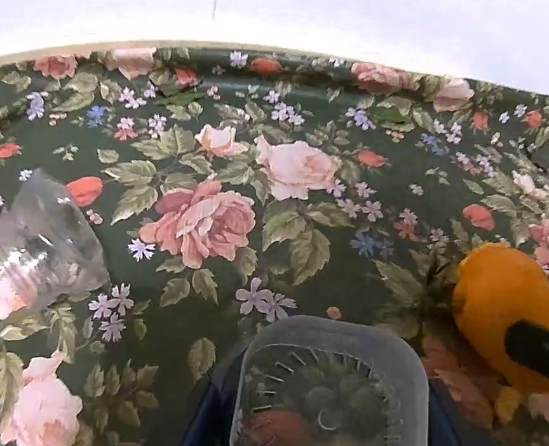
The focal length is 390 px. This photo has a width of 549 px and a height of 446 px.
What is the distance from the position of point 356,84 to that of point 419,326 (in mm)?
200

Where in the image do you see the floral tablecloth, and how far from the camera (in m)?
(192,147), 0.246 m

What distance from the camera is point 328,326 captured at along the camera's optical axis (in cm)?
10.5

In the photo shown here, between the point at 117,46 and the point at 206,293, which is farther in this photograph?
the point at 117,46

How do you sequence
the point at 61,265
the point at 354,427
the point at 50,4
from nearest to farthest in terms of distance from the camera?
the point at 354,427 < the point at 61,265 < the point at 50,4

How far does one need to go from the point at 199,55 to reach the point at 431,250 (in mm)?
214

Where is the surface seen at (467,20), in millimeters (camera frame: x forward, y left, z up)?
(262, -149, 175)

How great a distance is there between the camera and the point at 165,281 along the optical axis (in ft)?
0.592

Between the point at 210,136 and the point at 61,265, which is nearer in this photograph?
the point at 61,265

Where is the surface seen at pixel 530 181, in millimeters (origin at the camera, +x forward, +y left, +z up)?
(298, -227, 47)

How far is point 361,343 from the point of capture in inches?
4.09

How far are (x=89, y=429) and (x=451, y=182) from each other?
27.4 centimetres

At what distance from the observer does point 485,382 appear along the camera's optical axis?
0.166 meters

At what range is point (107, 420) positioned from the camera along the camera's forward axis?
134mm

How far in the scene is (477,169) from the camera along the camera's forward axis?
0.950ft

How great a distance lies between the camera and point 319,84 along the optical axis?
297 millimetres

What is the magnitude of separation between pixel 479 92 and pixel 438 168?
0.316ft

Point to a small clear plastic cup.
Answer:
[329, 417]

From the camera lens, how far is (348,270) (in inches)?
7.90
